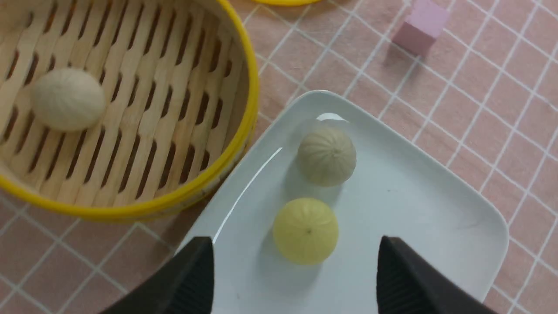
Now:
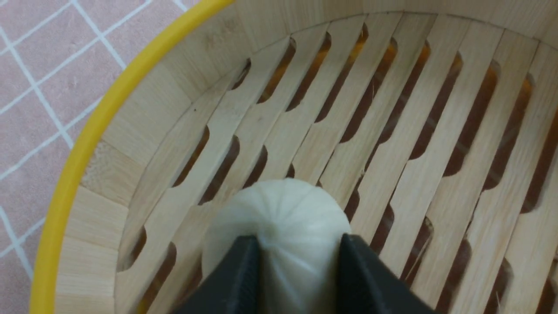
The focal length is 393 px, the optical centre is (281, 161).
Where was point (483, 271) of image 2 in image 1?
[159, 92]
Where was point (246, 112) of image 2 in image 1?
[38, 38]
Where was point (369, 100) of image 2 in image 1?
[103, 26]
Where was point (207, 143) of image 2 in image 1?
[19, 56]
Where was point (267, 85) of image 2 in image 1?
[46, 25]
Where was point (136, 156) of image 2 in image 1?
out of view
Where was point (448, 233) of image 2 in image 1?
[144, 80]
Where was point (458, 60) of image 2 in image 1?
[142, 2]
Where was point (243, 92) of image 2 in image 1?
[32, 29]
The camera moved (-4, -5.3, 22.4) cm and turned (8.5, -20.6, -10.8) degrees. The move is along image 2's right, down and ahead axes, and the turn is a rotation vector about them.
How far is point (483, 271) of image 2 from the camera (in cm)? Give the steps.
Same point in image 1: (159, 92)
Lens distortion: small
Corrected for the turn = (159, 92) rotated by (-8.5, 20.6, 10.8) degrees = (313, 145)
Disparity in x = 313 - 483 = -170 px
Pixels from centre = 313 - 281 = 32 px
Depth = (focal length * move right - pixels from centre * move ahead) / disparity = (393 * (-4) - 32 * 22.4) / (-170) = (-1572 - 716.8) / (-170) = -2288.8 / (-170) = 13.5 cm
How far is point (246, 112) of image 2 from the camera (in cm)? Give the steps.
Same point in image 1: (38, 38)
Lens distortion: small
Corrected for the turn = (38, 38) rotated by (-8.5, 20.6, 10.8) degrees = (225, 87)
Disparity in y = 87 - 112 = -25 px
Pixels from centre = 87 - 161 = -74 px
Depth = (focal length * move down - pixels from centre * move ahead) / disparity = (393 * (-5.3) - (-74) * 22.4) / (-25) = (-2082.9 - (-1657.6)) / (-25) = -425.3 / (-25) = 17.0 cm
